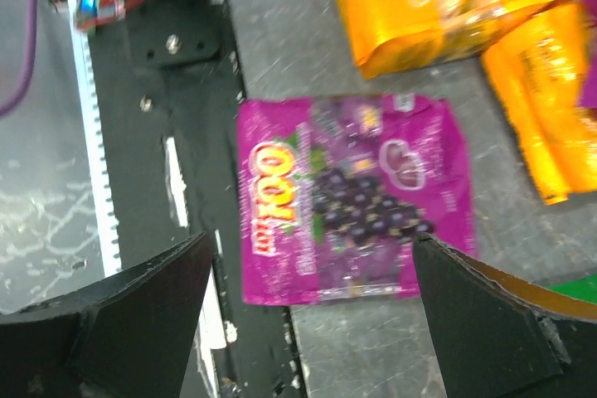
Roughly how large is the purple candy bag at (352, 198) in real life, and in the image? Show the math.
Real span ≈ 14.7 cm
Opposite edges: (240, 203), (470, 193)
Span in the image = √((470 − 240)² + (203 − 193)²) = 230 px
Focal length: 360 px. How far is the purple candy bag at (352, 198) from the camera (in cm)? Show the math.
Depth = focal length × real span ÷ span in the image = 360 × 14.7 ÷ 230 = 23.0 cm
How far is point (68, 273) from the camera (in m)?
0.26
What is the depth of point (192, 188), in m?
0.28
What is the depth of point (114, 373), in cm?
7.8
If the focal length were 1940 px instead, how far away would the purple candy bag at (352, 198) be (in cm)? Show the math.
Depth = focal length × real span ÷ span in the image = 1940 × 14.7 ÷ 230 = 124.0 cm
